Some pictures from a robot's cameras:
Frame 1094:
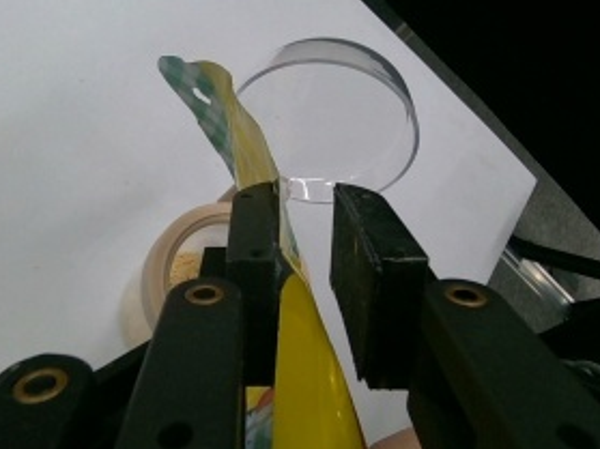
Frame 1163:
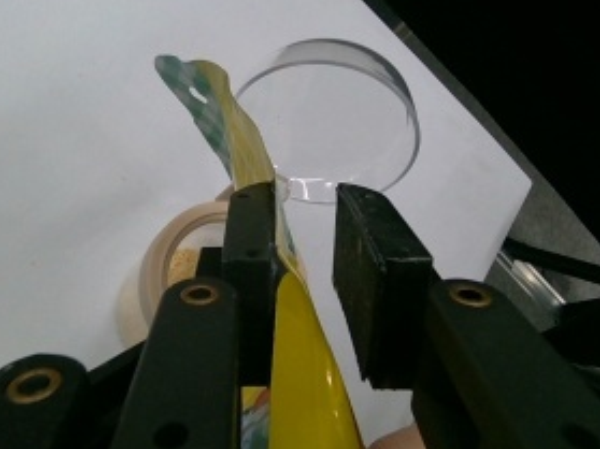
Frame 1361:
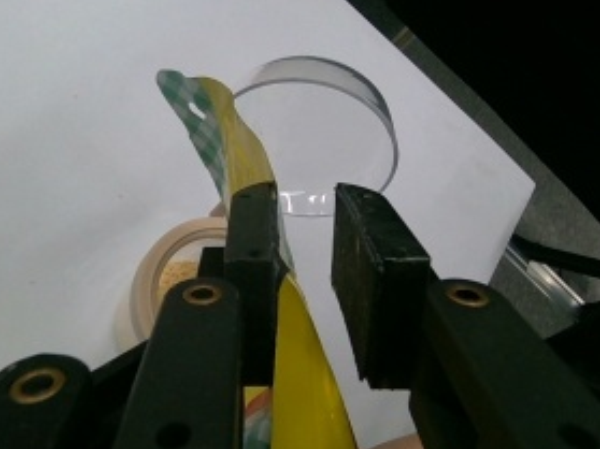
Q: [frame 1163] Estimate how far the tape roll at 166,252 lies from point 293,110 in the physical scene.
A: 3.2 inches.
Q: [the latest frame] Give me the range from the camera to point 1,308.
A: 9.9 inches.
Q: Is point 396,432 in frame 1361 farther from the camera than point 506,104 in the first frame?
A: Nope.
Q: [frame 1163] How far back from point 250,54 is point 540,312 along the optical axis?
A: 40.6 inches.
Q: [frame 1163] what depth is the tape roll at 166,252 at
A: 8.0 inches.
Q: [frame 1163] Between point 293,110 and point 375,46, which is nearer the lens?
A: Point 293,110.
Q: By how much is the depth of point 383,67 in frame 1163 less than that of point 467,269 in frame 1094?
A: 9.5 inches.
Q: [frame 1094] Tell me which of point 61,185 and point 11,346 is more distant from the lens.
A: Point 61,185.
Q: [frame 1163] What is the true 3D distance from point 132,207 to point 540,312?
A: 55.0 inches.
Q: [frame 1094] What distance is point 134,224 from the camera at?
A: 11.5 inches.
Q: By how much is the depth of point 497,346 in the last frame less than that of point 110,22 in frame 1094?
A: 10.4 inches.
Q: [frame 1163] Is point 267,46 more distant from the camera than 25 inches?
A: Nope.
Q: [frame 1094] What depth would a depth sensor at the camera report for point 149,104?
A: 12.8 inches.
